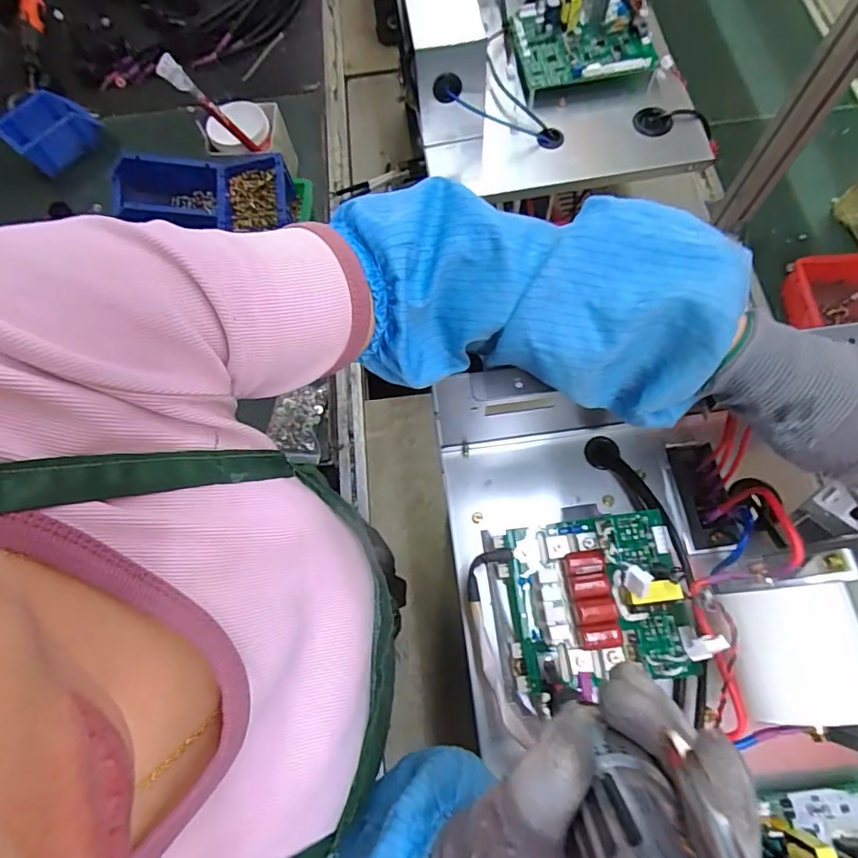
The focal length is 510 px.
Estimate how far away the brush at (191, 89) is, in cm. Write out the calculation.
Opposite edges: (161, 55), (257, 152)
Actual size parallel to the image plane ≈ 19.3 cm
Size in the image = √((257 − 161)² + (152 − 55)²) = 136 px
Distance from the camera = focal length × actual size ÷ size in the image = 510 × 19.3 ÷ 136 = 72.4 cm
